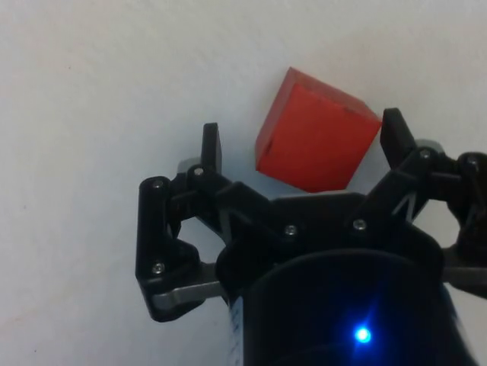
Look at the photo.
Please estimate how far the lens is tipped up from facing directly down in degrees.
approx. 22°
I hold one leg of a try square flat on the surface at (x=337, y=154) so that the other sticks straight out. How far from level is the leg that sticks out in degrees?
approx. 84°
